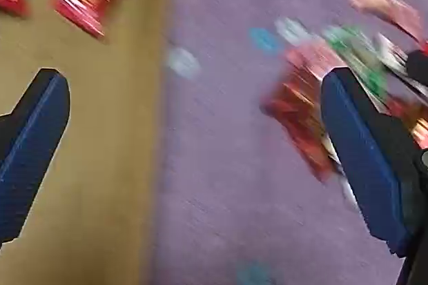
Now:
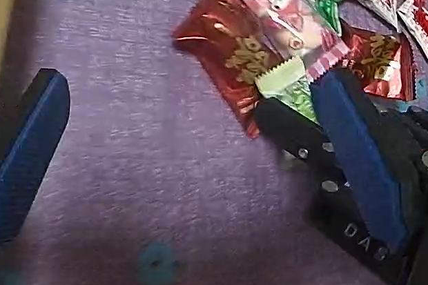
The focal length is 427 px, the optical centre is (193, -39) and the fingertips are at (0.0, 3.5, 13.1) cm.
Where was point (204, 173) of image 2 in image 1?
[289, 211]
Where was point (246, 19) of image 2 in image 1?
[315, 89]
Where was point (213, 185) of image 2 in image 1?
[296, 221]
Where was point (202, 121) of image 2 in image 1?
[287, 171]
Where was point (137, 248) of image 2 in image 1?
[240, 268]
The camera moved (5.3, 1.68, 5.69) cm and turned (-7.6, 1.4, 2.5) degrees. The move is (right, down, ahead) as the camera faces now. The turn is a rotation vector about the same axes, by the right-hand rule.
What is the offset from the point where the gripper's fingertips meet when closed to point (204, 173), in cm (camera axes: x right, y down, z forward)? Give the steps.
Same point in image 1: (289, 211)
Lens distortion: too large to triangulate
Depth by eye ≈ 18.6 cm
Right of the camera ≈ 0.5 cm
Down from the camera ≈ 10.2 cm
Offset = (right, down, depth) − fingertips = (0.5, 10.2, 18.6) − (0.0, 3.5, 13.1) = (0.5, 6.7, 5.5) cm
Is that point where the fingertips would close? no
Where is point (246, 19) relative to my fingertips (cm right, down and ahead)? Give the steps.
Same point in image 1: (315, 89)
Lens distortion: too large to triangulate
Depth by eye ≈ 22.5 cm
Right of the camera = (x − centre x) × depth / focal length = (246 − 193) × 22.5 / 427 = 2.8 cm
Down from the camera = (y − centre y) × depth / focal length = (19 − (-39)) × 22.5 / 427 = 3.1 cm
Offset = (right, down, depth) − fingertips = (2.8, 3.1, 22.5) − (0.0, 3.5, 13.1) = (2.8, -0.4, 9.4) cm
Is that point where the fingertips would close? no
